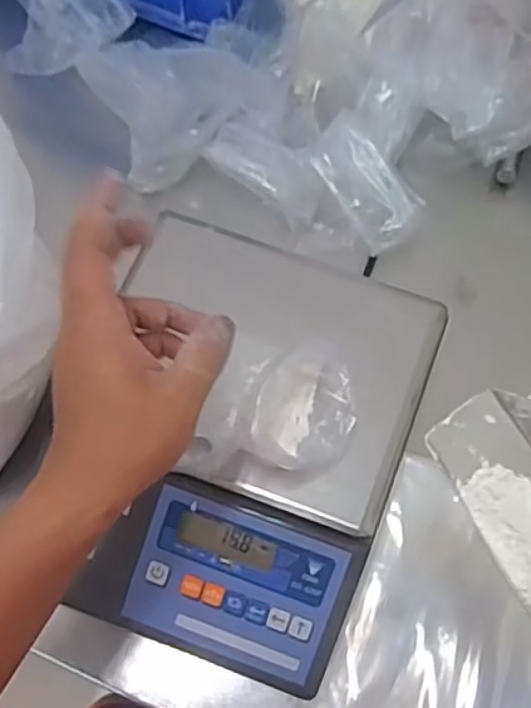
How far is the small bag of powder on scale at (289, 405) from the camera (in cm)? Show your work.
Edges: (300, 350), (300, 478)
Physical span ≈ 9.2 cm
Apparent span = 478 - 350 = 128 px
Focal length ≈ 710 px
Depth = focal length × physical span / apparent span = 710 × 9.2 / 128 = 51.0 cm
